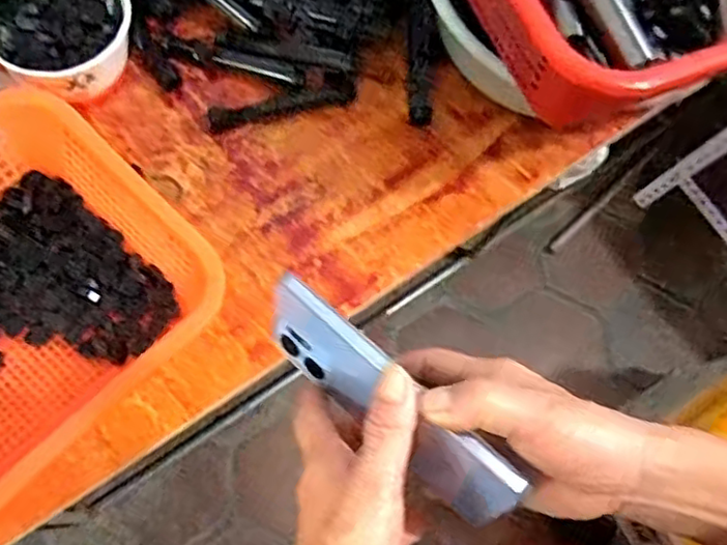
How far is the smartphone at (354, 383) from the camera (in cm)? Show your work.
Edge pixels: (274, 305), (514, 511)
Actual size parallel to the image plane: about 17.1 cm
Apparent size = sqrt((514 - 274)^2 + (511 - 305)^2) = 316 px
Focal length: about 670 px
Depth = focal length * actual size / apparent size = 670 * 17.1 / 316 = 36.3 cm
